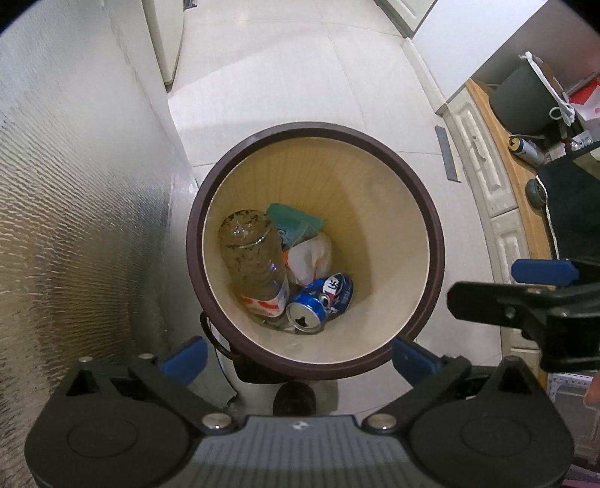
Q: distance between the spot at pixel (437, 268) and the spot at pixel (152, 218)? Use cm. Answer: 32.3 centimetres
The spot at pixel (364, 184) is how far from the camera? Use cm. Answer: 32.5 centimetres
How far is the spot at pixel (152, 218) from where the picture was taken? Use cm. Answer: 29.7 centimetres
